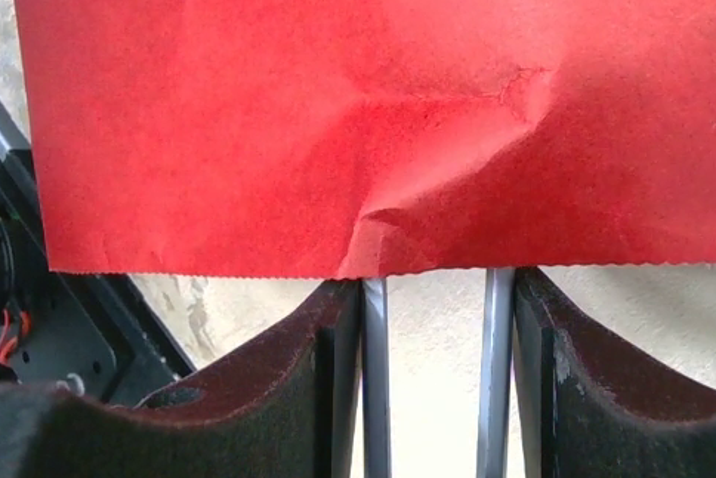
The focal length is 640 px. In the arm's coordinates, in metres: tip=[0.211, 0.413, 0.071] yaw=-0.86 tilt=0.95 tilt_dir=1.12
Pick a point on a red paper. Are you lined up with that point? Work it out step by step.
Red paper: pixel (404, 58)
Spot straight below the gripper: (530, 248)
Error right in the picture ≈ 0.009 m, after correcting for the viewing angle (in raw pixels, the point is left of the landing spot)
Error up in the picture ≈ 0.045 m
Picture right, in the arm's axes = (cos(yaw), sin(yaw)) = (cos(-0.86), sin(-0.86)) = (0.652, -0.758)
Picture up, in the arm's axes = (-sin(yaw), cos(yaw)) = (0.758, 0.652)
Move = error right * picture right + error up * picture up = 0.009 * (0.652, -0.758) + 0.045 * (0.758, 0.652) = (0.040, 0.023) m
Target = tip + move = (0.211, 0.413) + (0.040, 0.023) = (0.251, 0.436) m
Distance to move = sqrt(0.040^2 + 0.023^2) = 0.046 m
Lined up (within 0.02 m)? 0.046 >= 0.02, so no
